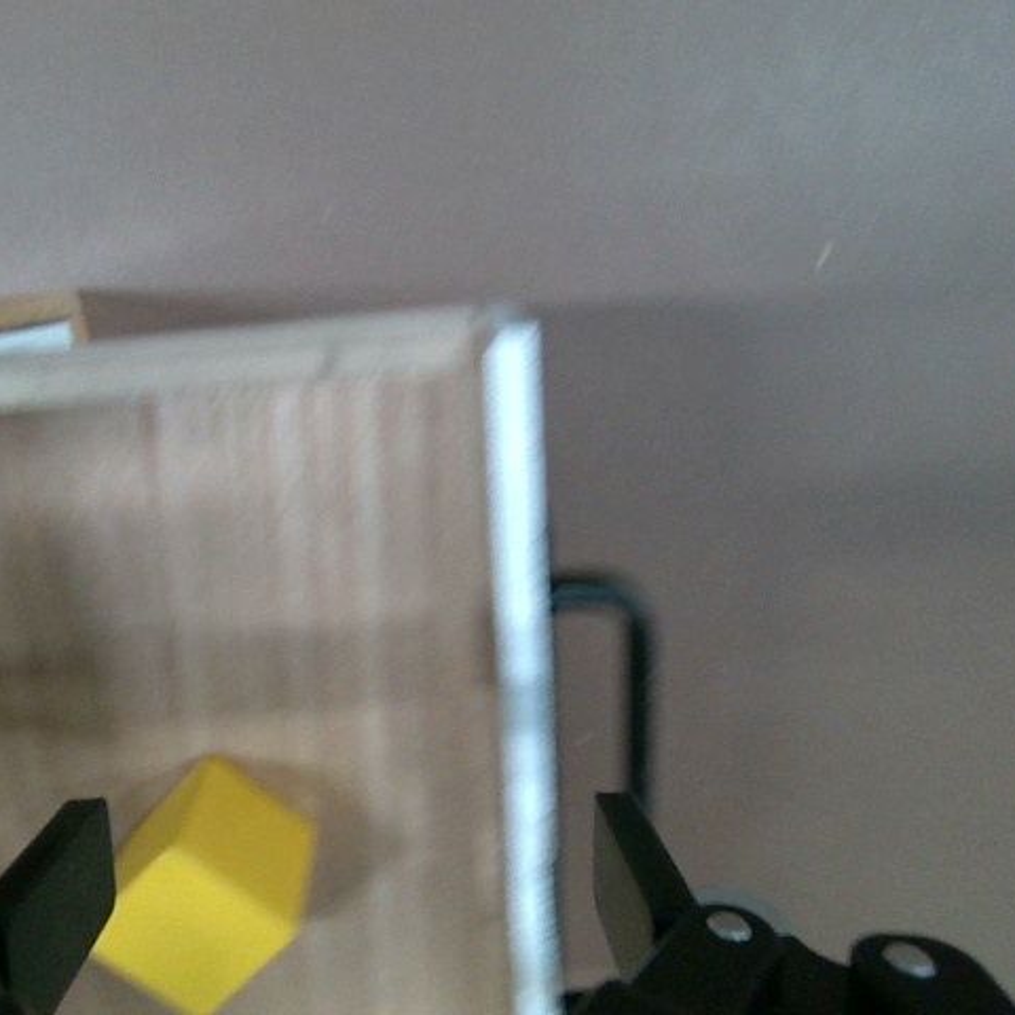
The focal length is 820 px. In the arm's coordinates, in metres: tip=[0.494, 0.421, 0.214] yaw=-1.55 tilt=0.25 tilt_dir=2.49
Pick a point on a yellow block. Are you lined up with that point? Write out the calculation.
Yellow block: pixel (212, 878)
Going straight down, the gripper lands at: (421, 597)
Gap right in the picture ≈ -0.055 m
Gap up in the picture ≈ -0.070 m
Picture right, in the arm's axes = (cos(yaw), sin(yaw)) = (cos(-1.55), sin(-1.55)) = (0.021, -1.000)
Picture up, in the arm's axes = (-sin(yaw), cos(yaw)) = (1.000, 0.021)
Move = gap right · picture right + gap up · picture up = -0.055 · (0.021, -1.000) + (-0.070) · (1.000, 0.021) = (-0.071, 0.054) m
Goal = tip + move = (0.494, 0.421) + (-0.071, 0.054) = (0.423, 0.475) m
Length of the move = √((-0.071)² + 0.054²) = 0.089 m
Lined up (within 0.02 m)? 0.089 ≥ 0.02, so no
